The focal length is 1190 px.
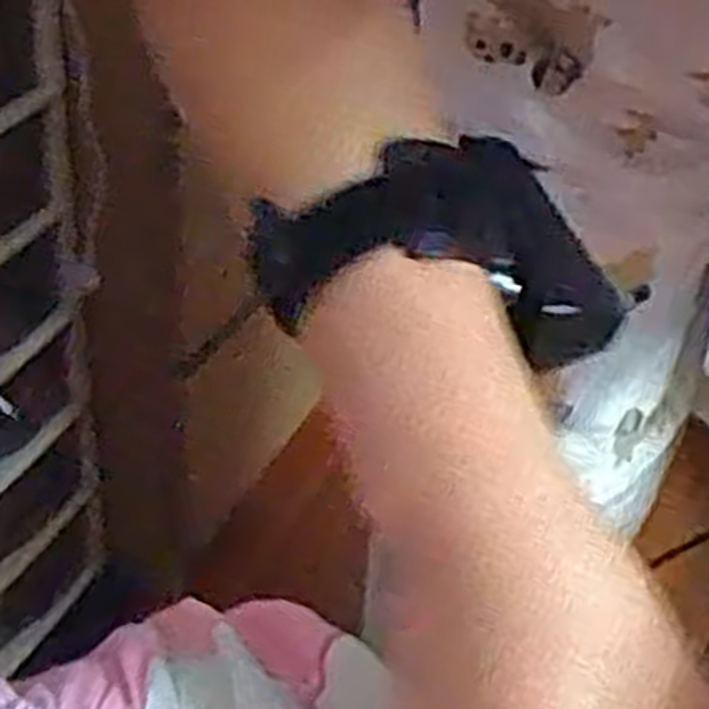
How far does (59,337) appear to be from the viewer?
3.047 ft

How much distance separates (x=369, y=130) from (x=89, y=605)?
856 mm

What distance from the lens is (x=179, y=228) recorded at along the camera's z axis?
102.6 cm

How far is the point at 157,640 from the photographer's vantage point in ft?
1.41

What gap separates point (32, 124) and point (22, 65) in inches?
1.80

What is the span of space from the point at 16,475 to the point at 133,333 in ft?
0.57

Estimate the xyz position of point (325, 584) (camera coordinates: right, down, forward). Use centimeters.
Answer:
(-3.4, 24.0, 127.3)

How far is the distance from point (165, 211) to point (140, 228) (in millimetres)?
35

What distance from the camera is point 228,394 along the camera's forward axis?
1210mm

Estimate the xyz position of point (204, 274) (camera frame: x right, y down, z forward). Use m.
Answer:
(-0.137, -0.073, 1.072)

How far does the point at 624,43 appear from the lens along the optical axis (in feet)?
1.40

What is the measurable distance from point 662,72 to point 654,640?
21.4 centimetres

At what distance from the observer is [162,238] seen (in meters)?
1.01

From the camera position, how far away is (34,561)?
102.0cm

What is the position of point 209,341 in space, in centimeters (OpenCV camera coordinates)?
(-13.4, -1.3, 108.7)

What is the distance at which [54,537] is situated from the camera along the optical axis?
1034mm

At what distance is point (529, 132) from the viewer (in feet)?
1.51
